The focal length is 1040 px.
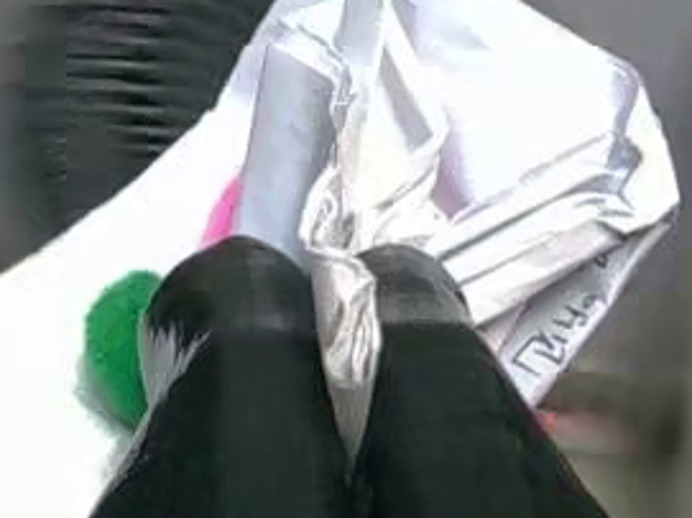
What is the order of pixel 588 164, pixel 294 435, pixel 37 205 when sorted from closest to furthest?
pixel 294 435, pixel 588 164, pixel 37 205

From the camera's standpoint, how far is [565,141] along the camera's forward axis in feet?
0.39

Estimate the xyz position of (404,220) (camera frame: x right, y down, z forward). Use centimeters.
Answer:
(0.6, -0.4, 11.1)

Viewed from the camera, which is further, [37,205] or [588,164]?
[37,205]

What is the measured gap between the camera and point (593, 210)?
0.12 m

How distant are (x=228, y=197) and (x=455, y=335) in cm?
5.9

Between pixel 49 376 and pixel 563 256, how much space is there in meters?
0.06

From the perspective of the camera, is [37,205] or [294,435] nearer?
[294,435]

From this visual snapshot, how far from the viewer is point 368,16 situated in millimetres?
121

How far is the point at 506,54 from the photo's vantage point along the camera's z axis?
12.4 cm

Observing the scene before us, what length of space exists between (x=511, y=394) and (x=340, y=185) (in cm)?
3.9

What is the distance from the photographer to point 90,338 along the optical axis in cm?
11.8

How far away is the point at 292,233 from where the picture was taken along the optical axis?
0.10 metres

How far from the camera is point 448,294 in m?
0.09

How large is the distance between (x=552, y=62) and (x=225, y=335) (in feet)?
0.22

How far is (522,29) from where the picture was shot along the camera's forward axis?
0.12 metres

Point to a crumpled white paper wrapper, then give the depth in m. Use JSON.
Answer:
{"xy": [432, 164], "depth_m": 0.116}

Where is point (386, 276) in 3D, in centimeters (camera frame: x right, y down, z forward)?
(0.3, 0.1, 8.9)
